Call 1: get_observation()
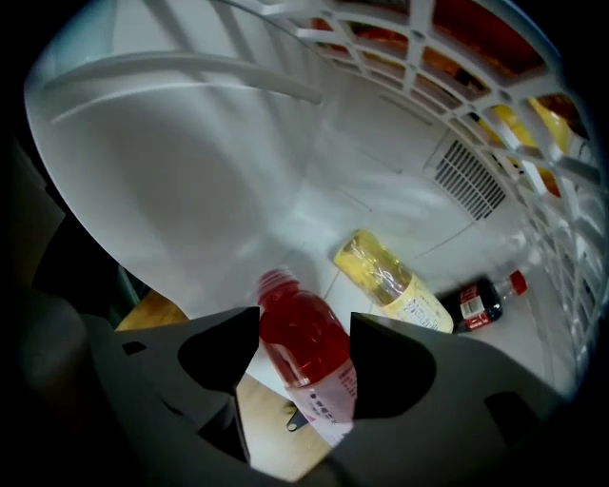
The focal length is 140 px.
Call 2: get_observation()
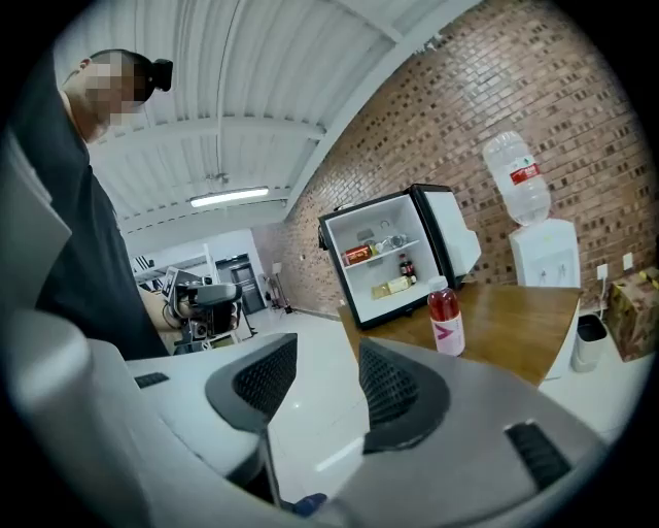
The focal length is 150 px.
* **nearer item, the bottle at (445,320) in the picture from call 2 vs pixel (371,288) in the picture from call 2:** bottle at (445,320) in the picture from call 2
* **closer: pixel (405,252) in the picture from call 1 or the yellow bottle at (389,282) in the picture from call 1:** yellow bottle at (389,282) in the picture from call 1
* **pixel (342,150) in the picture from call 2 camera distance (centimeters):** 173
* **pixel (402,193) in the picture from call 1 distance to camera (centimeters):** 14
